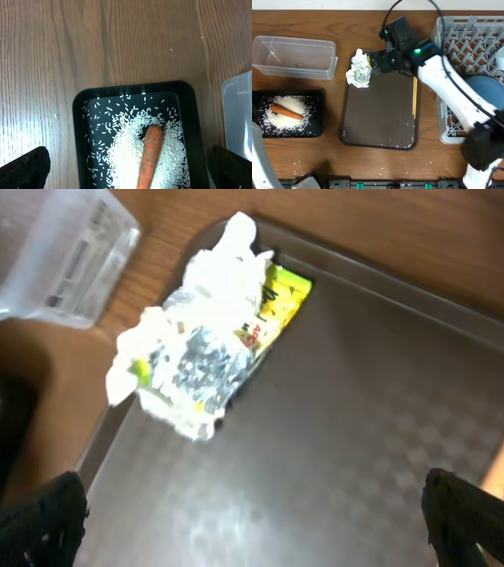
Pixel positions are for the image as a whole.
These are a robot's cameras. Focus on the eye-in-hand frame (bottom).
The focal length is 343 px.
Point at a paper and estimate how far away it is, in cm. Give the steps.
Location: (203, 357)
Endpoints: (147, 412), (254, 254)
Apparent size = √((254 − 147)² + (412 − 254)²) = 191 px
True size ≈ 14.6 cm
Depth = focal length × true size / apparent size = 343 × 14.6 / 191 = 26.2 cm
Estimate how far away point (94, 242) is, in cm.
25.7
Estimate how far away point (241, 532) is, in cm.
26.5
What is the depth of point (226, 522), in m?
0.268
